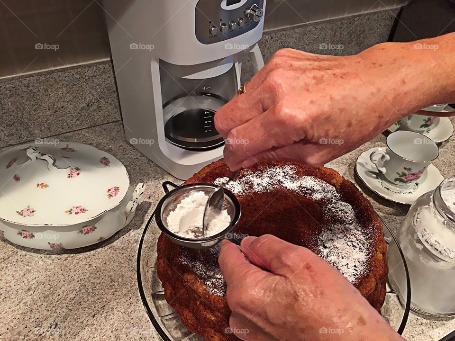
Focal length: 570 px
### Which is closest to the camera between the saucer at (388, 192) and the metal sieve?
the metal sieve

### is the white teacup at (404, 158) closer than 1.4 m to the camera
yes

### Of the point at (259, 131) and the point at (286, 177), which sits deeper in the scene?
the point at (286, 177)

